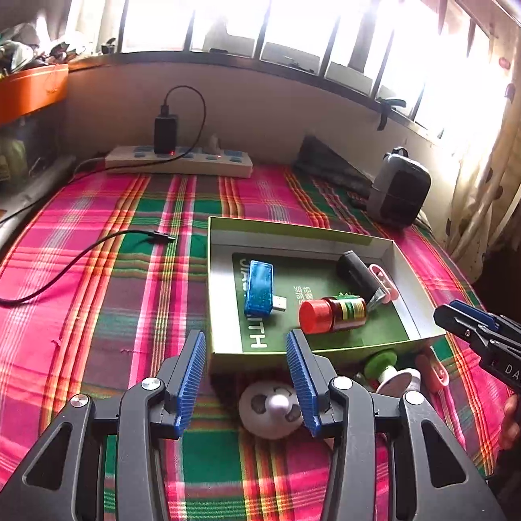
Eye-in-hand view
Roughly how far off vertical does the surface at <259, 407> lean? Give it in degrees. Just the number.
61

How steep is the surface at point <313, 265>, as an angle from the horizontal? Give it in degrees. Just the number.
2

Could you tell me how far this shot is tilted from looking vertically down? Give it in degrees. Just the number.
49

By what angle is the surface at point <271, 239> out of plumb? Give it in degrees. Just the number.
3

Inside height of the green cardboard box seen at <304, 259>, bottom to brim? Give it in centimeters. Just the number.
3

